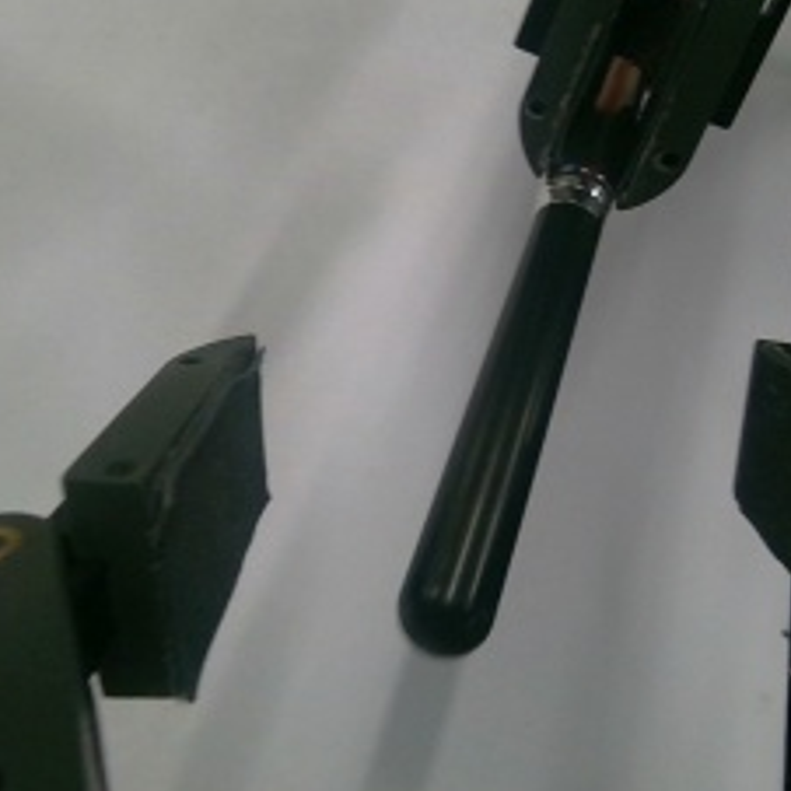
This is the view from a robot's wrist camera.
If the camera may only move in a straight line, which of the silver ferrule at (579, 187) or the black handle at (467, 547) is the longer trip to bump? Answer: The silver ferrule.
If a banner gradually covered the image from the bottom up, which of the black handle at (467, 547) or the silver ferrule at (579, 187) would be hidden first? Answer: The black handle.
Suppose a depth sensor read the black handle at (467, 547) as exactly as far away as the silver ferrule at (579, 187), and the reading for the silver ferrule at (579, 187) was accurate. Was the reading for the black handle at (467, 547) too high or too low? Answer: Too high.
